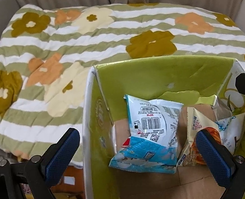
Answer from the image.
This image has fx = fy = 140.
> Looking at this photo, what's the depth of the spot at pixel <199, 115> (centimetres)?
The camera is 19.1 centimetres from the spot at pixel <199, 115>.
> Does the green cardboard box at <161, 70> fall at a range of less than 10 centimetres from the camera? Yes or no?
no
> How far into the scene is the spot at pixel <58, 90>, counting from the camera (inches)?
It's 23.2 inches away.
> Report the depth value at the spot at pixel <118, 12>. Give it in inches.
34.4 inches from the camera.
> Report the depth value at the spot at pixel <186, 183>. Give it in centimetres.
Approximately 21.1 centimetres.
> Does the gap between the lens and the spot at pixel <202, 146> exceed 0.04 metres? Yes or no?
yes
